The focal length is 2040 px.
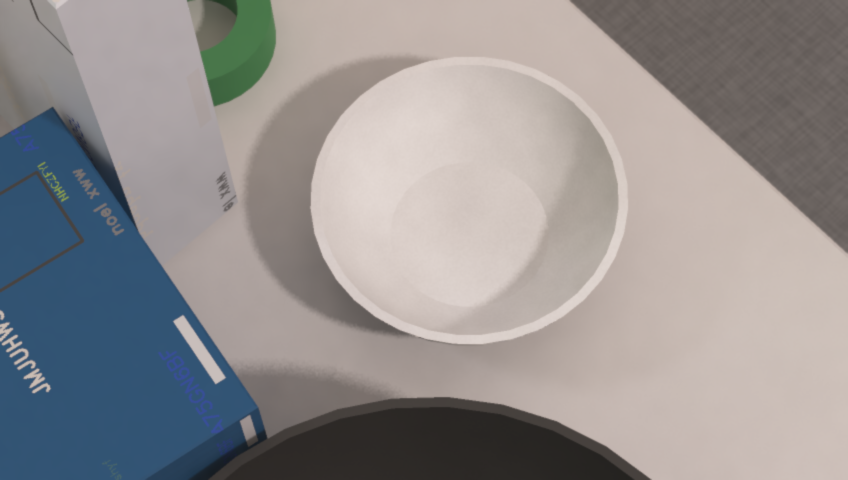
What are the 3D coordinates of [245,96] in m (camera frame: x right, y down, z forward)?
(-0.062, -0.050, 0.709)

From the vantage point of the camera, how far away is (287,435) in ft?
1.91

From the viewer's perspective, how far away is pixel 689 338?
2.194ft

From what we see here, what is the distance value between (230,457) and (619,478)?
4.42 inches

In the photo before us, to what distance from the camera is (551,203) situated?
26.89 inches

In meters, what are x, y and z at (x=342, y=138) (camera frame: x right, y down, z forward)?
(-0.027, -0.033, 0.667)

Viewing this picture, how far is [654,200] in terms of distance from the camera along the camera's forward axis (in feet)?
2.26

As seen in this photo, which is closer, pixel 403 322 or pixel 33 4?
pixel 33 4

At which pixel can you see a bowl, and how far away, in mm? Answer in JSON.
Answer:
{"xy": [469, 200], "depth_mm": 686}

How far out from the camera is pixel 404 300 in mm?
666

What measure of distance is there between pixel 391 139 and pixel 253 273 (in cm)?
6.4

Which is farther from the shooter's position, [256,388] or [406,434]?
[256,388]

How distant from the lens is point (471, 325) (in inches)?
25.97

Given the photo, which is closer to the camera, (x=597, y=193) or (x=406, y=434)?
(x=406, y=434)

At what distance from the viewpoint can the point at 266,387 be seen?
0.67m

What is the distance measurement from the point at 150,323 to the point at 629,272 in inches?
6.92

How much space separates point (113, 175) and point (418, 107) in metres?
0.12

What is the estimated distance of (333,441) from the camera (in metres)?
0.59
